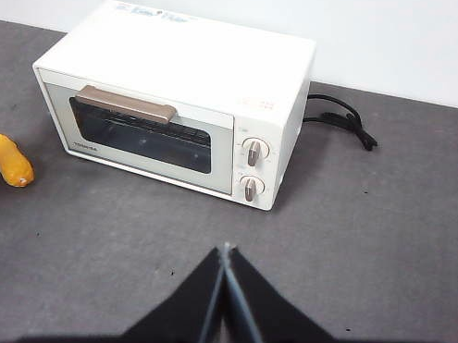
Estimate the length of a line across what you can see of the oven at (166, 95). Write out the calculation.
Actual size ≈ 26.8 cm
Edges: (149, 176), (185, 15)
Size in pixels = √((185 - 149)² + (176 - 15)²) = 165 px
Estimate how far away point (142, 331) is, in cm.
8.2
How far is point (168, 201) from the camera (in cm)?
68.5
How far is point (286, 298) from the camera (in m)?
0.581
